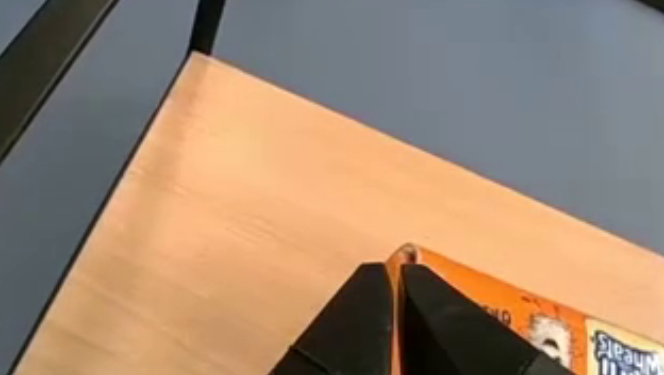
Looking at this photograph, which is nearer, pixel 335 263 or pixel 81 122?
pixel 335 263

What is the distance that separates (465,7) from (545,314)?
37.2 cm

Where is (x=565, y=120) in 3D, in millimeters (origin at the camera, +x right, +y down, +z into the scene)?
(149, -43, 442)

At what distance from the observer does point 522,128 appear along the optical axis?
42.4 cm

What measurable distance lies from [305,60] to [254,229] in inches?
5.78

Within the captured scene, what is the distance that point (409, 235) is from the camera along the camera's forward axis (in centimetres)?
30.0

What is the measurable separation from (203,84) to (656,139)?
0.317 meters

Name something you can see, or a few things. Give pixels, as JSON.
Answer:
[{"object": "orange box", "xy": [482, 290]}]

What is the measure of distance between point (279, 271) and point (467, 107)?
0.197 metres

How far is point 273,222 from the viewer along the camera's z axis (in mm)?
281

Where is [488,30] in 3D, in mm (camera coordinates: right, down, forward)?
(106, -106, 469)

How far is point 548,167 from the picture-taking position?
0.413m

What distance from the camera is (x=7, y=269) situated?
27.2 cm

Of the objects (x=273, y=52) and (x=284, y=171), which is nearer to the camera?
(x=284, y=171)

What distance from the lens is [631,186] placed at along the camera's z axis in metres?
0.429

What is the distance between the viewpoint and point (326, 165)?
12.02 inches

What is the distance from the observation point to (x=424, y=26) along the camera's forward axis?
1.468ft

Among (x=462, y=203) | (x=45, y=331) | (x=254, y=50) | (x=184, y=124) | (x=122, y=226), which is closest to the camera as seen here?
(x=45, y=331)
